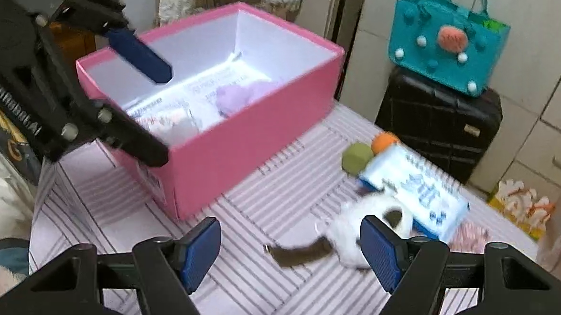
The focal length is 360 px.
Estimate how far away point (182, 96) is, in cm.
50.7
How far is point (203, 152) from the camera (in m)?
0.32
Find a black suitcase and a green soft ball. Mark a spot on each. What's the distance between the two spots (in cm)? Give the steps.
Black suitcase: at (449, 126), depth ≈ 92.4 cm
Green soft ball: at (356, 156), depth ≈ 42.7 cm
Difference across the image ≈ 37.4 cm
Depth difference = 92.4 - 42.7 = 49.7 cm
Total distance = sqrt(difference across the image^2 + depth difference^2) = sqrt(37.4^2 + 49.7^2) = 62.2 cm
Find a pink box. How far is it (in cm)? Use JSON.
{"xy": [205, 165], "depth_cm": 33.2}
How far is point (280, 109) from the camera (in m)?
0.39
